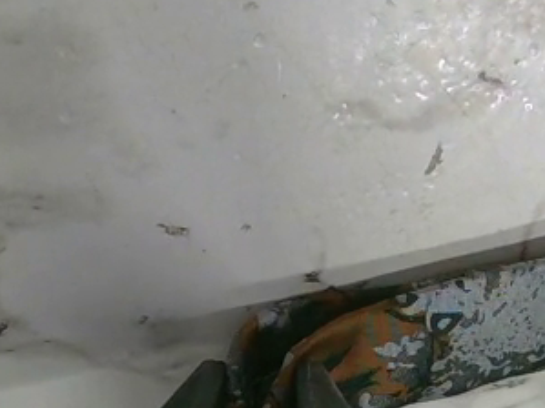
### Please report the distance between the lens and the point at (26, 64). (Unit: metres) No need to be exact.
0.12 m.

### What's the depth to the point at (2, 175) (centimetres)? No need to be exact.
13 cm.

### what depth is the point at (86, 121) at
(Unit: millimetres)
129 mm.

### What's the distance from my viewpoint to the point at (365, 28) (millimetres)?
134 mm.

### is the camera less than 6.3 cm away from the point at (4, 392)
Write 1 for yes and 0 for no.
0

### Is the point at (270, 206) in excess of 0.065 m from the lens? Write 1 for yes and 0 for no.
1

